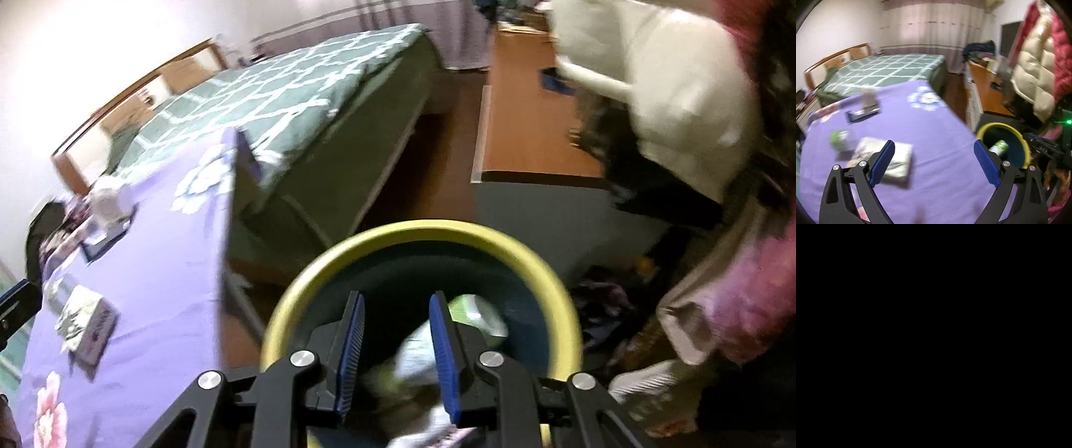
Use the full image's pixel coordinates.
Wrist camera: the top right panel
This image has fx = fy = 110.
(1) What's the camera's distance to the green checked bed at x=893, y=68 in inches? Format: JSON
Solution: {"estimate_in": 48.6}
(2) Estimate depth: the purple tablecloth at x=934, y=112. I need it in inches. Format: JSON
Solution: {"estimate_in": 12.9}
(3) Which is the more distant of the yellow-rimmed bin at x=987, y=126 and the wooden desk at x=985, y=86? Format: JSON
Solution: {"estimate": "wooden desk"}
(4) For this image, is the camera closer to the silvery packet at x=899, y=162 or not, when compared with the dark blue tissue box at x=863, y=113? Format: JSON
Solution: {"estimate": true}
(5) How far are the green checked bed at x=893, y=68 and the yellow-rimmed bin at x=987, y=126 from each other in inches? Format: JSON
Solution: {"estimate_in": 51.5}
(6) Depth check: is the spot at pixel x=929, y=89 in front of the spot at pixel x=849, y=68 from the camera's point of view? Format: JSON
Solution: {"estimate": true}
